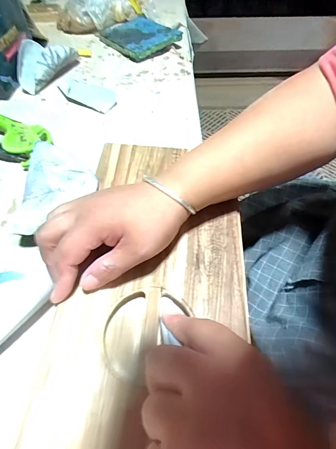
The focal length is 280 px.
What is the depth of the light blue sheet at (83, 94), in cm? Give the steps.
Opposite edges: (58, 85), (114, 106)
Real size ≈ 8.9 cm
Size in pixels = √((114 − 58)² + (106 − 85)²) = 60 px
Depth = focal length × real size / size in pixels = 280 × 8.9 / 60 = 41.5 cm
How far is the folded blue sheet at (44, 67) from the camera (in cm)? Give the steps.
Opposite edges: (17, 60), (78, 60)
Real size ≈ 9.5 cm
Size in pixels = 78 − 17 = 61 px
Depth = focal length × real size / size in pixels = 280 × 9.5 / 61 = 43.6 cm
